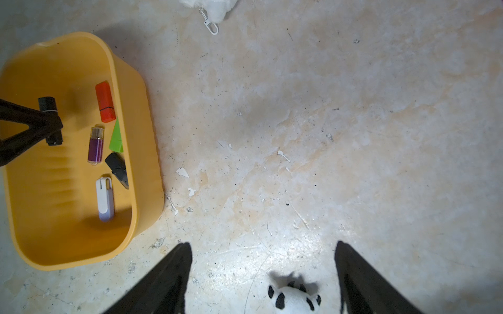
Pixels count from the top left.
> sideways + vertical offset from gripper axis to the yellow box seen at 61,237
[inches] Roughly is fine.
left: 10 inches, down: 4 inches
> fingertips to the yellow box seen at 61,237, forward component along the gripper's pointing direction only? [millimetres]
about 97 millimetres
